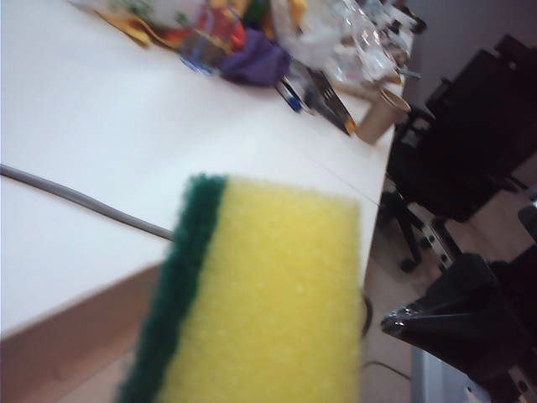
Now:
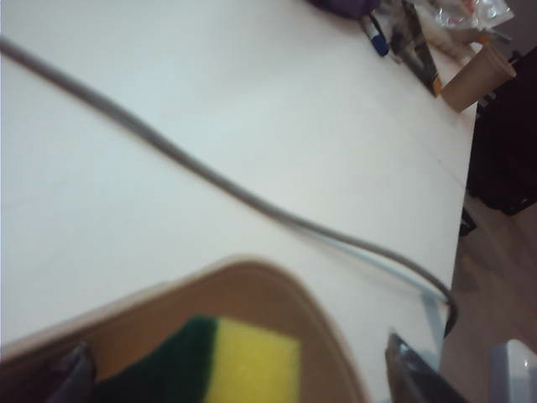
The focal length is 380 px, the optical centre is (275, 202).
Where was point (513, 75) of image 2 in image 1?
[408, 109]
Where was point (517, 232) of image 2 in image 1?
[480, 240]
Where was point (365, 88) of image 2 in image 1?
[282, 140]
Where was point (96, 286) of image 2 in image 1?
hidden
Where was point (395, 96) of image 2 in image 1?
[311, 142]
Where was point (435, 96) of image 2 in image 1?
[348, 135]
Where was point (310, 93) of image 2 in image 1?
[233, 152]
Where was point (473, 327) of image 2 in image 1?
hidden
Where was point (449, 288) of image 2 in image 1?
[361, 285]
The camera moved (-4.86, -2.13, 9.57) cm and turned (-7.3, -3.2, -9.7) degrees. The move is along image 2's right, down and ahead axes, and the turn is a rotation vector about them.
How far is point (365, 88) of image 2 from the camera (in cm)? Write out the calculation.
Same point in image 1: (282, 140)
Lens distortion: small
With the camera's turn undone = (282, 140) rotated by (7.3, 3.2, 9.7) degrees = (319, 93)
Shift in x = 319 - 365 = -46 px
Pixels from centre = 319 - 275 = 44 px
Depth = (focal length * move right - pixels from centre * move ahead) / shift = (380 * (-4.86) - 44 * 9.57) / (-46) = (-1846.8 - 421.08) / (-46) = -2267.88 / (-46) = 49.3 cm
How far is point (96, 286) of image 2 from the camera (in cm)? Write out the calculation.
Same point in image 1: hidden, so can't triangulate
Depth ~ 18.0 cm
